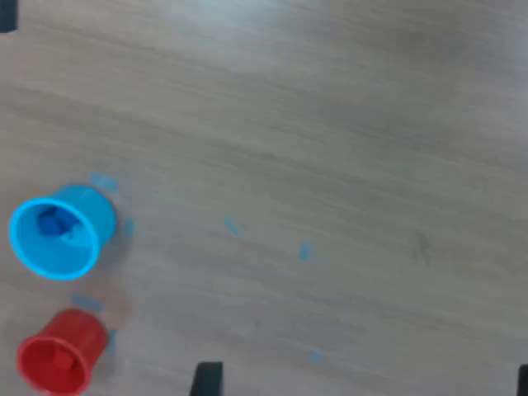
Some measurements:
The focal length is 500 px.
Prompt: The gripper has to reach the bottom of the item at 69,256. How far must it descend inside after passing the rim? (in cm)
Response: Approximately 6.6 centimeters

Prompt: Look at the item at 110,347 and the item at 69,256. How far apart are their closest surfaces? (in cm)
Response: Approximately 12.2 centimeters

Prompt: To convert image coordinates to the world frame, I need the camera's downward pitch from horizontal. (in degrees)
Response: Approximately 68 degrees

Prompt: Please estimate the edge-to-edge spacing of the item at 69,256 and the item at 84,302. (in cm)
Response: Approximately 7.1 centimeters

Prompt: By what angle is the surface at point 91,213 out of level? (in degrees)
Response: Approximately 83 degrees

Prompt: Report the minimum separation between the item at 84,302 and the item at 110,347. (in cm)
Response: Approximately 3.0 centimeters

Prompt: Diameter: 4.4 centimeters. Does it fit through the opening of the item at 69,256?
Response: Yes

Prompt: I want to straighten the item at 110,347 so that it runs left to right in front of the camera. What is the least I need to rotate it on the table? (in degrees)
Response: Approximately 85 degrees

